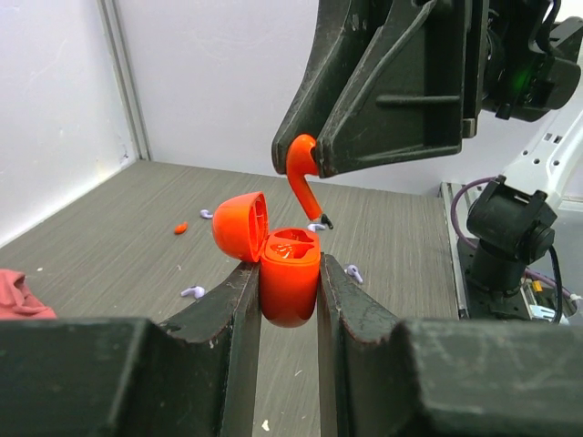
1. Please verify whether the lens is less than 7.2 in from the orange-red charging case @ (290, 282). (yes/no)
Yes.
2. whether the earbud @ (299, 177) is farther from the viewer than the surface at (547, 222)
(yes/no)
No.
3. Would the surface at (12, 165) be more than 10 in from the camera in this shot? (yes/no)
Yes.
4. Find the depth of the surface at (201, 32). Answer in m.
0.718 m.
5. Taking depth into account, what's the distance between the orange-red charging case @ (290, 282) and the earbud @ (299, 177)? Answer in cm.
3.9 cm.
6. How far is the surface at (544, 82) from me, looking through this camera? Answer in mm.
243 mm.
